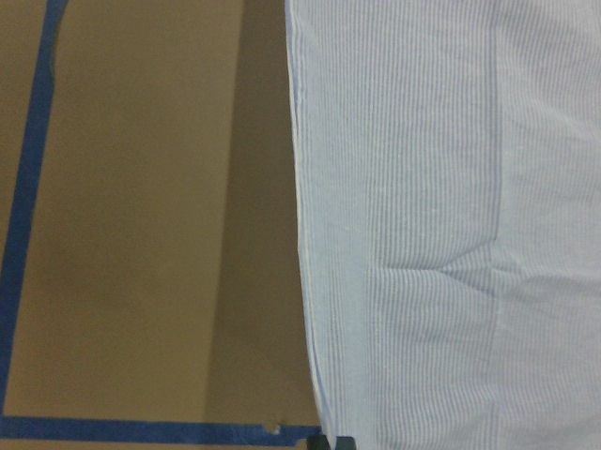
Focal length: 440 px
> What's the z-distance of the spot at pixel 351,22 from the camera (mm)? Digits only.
232
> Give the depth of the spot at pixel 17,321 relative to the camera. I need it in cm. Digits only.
20
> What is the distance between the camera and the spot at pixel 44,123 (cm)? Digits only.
21
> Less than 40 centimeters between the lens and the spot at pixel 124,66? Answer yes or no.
Yes
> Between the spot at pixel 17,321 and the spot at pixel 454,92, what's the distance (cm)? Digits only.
24
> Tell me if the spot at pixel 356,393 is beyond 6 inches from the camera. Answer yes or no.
Yes
